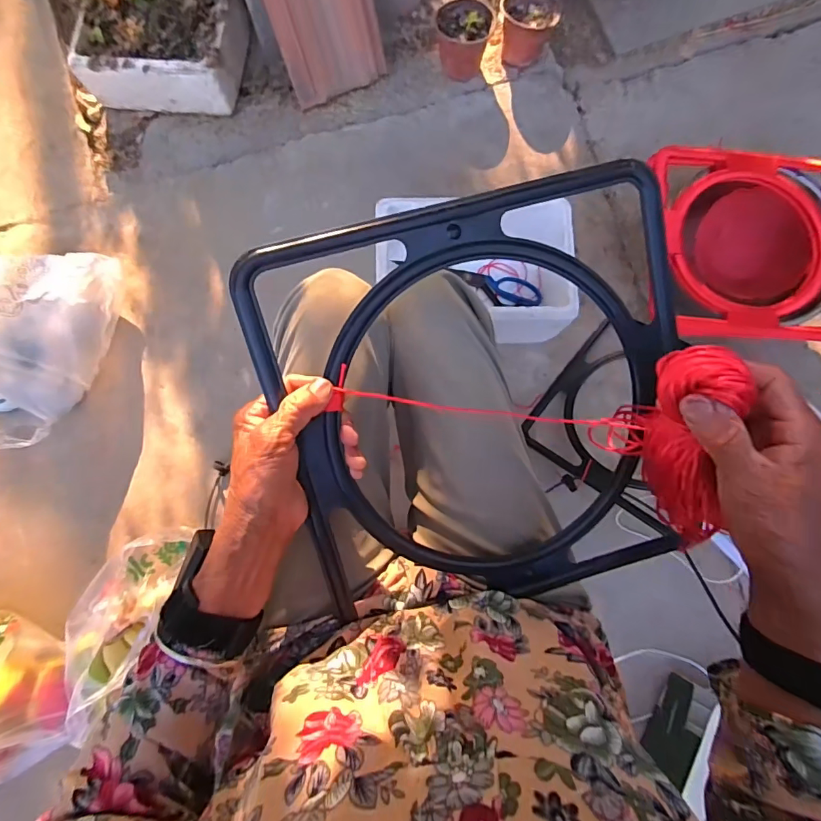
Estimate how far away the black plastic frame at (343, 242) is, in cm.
37.7
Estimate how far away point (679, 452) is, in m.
0.292
